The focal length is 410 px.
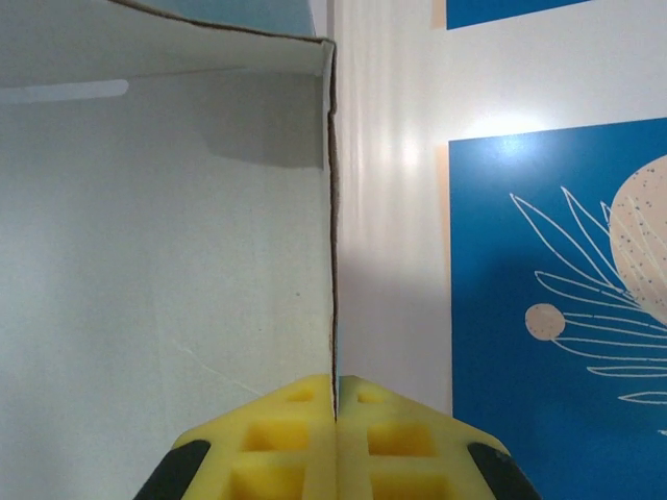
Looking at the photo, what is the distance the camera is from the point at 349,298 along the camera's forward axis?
471mm

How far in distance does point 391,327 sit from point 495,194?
0.179 meters

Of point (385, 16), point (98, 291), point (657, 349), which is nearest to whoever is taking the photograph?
point (98, 291)

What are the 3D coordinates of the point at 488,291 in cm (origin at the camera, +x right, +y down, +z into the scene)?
(16.1, 4.2, 41.9)

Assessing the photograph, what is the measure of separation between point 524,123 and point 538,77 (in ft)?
0.156

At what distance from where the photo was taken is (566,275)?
39.3 centimetres

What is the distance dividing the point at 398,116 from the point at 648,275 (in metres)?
0.290

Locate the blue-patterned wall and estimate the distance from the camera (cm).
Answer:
(542, 314), 39.9 cm

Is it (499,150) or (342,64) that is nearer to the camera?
(499,150)

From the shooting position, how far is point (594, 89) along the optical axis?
39.1 cm

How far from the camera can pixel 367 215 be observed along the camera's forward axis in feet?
1.537

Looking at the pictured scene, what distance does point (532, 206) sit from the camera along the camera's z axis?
0.407 metres

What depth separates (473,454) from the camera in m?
0.061

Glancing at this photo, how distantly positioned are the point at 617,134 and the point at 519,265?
0.150 meters

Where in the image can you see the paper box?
(157,230)

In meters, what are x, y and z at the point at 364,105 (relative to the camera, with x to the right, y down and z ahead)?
(0.038, -0.168, 0.475)

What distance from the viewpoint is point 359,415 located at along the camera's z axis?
0.074 meters

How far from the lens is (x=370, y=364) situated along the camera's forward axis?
46.0cm

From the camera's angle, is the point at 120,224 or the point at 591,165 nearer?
the point at 120,224
